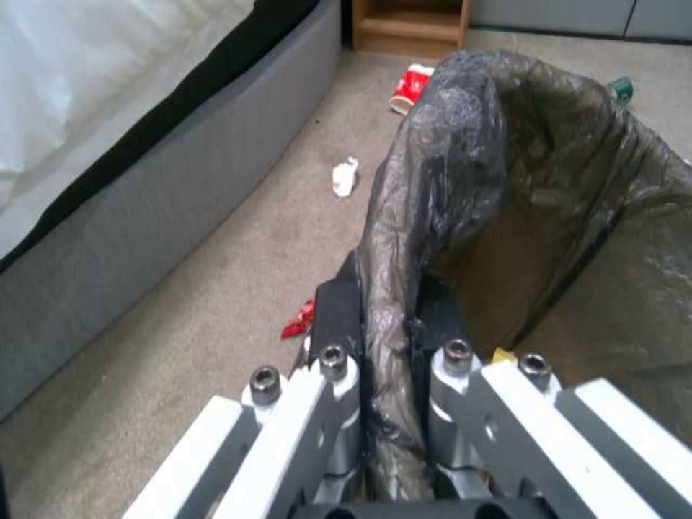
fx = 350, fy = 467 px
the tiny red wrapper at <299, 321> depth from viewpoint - 590 mm
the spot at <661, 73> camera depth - 1043 mm
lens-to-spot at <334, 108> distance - 1006 mm
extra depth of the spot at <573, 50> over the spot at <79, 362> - 601 mm
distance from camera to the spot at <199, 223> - 691 mm
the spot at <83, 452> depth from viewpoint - 489 mm
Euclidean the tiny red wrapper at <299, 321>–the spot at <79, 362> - 360 mm
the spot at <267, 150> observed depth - 811 mm
